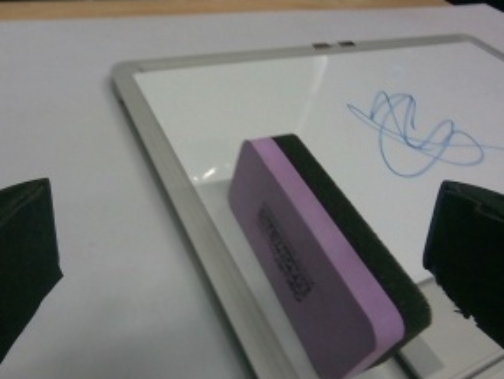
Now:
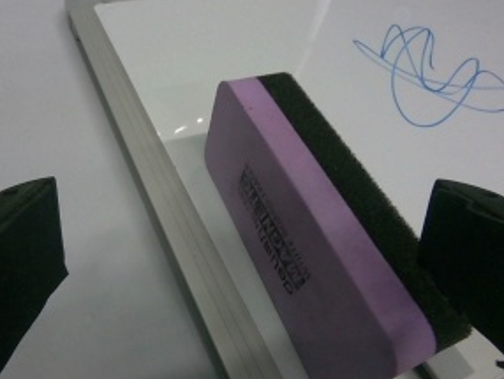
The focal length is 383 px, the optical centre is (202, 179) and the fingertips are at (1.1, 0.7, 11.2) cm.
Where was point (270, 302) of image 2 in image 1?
[282, 311]
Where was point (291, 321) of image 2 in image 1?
[299, 323]
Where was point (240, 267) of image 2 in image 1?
[258, 283]
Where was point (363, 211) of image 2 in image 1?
[351, 235]
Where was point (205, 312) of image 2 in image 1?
[231, 314]
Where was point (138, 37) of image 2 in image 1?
[170, 101]
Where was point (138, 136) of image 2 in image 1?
[174, 181]
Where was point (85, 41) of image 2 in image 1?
[128, 103]
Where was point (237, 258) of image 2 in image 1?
[256, 277]
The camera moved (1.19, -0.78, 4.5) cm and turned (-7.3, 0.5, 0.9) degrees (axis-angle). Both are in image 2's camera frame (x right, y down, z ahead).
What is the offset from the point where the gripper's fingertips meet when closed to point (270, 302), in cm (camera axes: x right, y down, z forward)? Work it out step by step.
Same point in image 1: (282, 311)
Lens distortion: small
Corrected for the turn = (282, 311) rotated by (7.3, -0.5, -0.9) degrees = (277, 257)
Parallax in y = 257 − 302 = -45 px
Pixels from centre = 257 − 179 = 78 px
Depth = (focal length × move down − pixels from centre × move ahead) ÷ parallax = (383 × (-0.78) − 78 × 4.5) ÷ (-45) = (-298.74 − 351) ÷ (-45) = -649.74 ÷ (-45) = 14.4 cm
Right of the camera = (x − centre x) × depth ÷ focal length = (270 − 202) × 14.4 ÷ 383 = 2.6 cm
Down from the camera = (y − centre y) × depth ÷ focal length = (302 − 179) × 14.4 ÷ 383 = 4.6 cm
From the fingertips = (right, down, depth) − fingertips = (2.6, 4.6, 14.4) − (1.1, 0.7, 11.2) = (1.5, 3.9, 3.2) cm
If I closed now, would that point be between the fingertips? no
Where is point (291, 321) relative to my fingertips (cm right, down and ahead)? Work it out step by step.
Same point in image 1: (299, 323)
Lens distortion: small
Corrected for the turn = (299, 323) rotated by (7.3, -0.5, -0.9) degrees = (294, 268)
Parallax in y = 268 − 321 = -53 px
Pixels from centre = 268 − 179 = 89 px
Depth = (focal length × move down − pixels from centre × move ahead) ÷ parallax = (383 × (-0.78) − 89 × 4.5) ÷ (-53) = (-298.74 − 400.5) ÷ (-53) = -699.24 ÷ (-53) = 13.2 cm
Right of the camera = (x − centre x) × depth ÷ focal length = (291 − 202) × 13.2 ÷ 383 = 3.1 cm
Down from the camera = (y − centre y) × depth ÷ focal length = (321 − 179) × 13.2 ÷ 383 = 4.9 cm
From the fingertips = (right, down, depth) − fingertips = (3.1, 4.9, 13.2) − (1.1, 0.7, 11.2) = (2.0, 4.2, 2.0) cm
If I closed now, would that point be between the fingertips? no
